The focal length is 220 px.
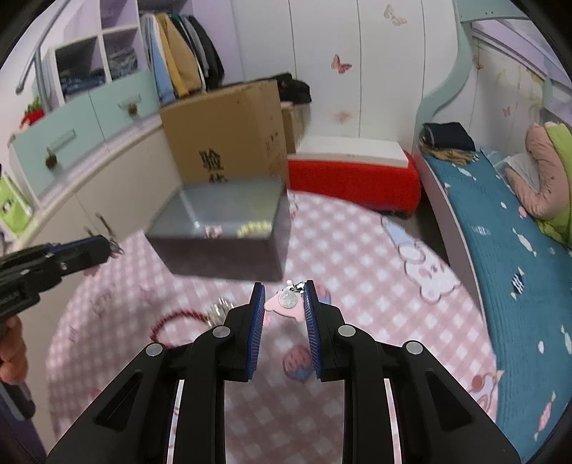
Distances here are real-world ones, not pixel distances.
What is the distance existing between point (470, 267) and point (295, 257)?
2.207 ft

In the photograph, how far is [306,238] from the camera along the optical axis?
266mm

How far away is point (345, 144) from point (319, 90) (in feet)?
1.27

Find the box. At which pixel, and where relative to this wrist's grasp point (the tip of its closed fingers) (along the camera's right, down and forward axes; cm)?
(222, 257), offset (-5.8, -1.8, 7.7)

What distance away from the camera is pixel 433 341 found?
0.15m

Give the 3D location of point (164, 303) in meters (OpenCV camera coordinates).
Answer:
(-0.134, 0.075, 0.221)

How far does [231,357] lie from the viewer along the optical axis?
70mm

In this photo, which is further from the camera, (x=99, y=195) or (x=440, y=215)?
(x=440, y=215)

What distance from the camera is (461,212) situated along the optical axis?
664 mm

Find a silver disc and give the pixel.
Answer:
(286,303)

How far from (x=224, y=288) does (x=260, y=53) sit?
146.3cm

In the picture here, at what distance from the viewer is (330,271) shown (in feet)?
0.75

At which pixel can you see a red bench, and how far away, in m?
(354, 178), 1.149 m

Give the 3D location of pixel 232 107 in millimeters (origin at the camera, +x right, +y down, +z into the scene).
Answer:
(-173, -457, 668)

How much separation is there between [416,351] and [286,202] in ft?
0.68

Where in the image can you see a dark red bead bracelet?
(179, 323)

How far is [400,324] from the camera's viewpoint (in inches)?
6.80

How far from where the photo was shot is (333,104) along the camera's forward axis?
1200mm

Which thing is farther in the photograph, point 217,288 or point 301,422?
point 217,288

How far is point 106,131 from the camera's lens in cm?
61.2

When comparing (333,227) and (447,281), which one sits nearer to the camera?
(447,281)

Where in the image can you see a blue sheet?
(508, 250)
